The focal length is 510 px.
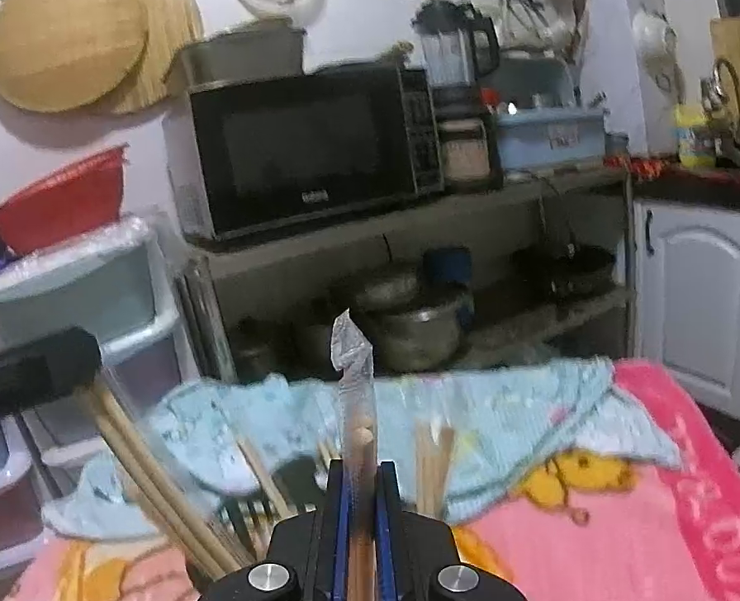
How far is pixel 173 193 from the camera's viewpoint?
41.53 inches

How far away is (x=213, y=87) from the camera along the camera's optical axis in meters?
0.74

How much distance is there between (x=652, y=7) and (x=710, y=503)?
1747mm

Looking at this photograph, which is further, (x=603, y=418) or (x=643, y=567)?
(x=603, y=418)

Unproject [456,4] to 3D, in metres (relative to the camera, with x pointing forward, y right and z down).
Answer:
(0.964, 0.188, -0.651)

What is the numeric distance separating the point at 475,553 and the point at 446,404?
0.26 m

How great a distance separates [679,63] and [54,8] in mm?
1934

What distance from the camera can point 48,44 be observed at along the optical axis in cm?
83.1

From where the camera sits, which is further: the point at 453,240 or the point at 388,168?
the point at 453,240

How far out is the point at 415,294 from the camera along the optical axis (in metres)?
1.12

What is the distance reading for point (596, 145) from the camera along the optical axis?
49.83 inches

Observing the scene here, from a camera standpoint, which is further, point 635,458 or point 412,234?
point 412,234

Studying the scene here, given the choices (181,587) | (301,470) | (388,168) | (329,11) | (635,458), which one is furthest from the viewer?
(329,11)

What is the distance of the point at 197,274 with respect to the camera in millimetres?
764

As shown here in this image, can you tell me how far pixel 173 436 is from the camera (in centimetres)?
61.5

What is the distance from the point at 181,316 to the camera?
0.90 metres

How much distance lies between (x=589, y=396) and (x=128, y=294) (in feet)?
2.35

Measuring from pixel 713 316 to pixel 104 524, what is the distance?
143.9cm

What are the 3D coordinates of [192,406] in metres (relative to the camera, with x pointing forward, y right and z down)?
(0.723, -0.270, 0.157)

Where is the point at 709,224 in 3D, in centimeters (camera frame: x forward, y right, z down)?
(110.4, 88.5, -22.1)

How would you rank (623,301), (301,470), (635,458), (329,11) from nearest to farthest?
1. (301,470)
2. (635,458)
3. (329,11)
4. (623,301)

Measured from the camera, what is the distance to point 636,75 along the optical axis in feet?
4.58

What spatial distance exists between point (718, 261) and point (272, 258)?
1113 millimetres
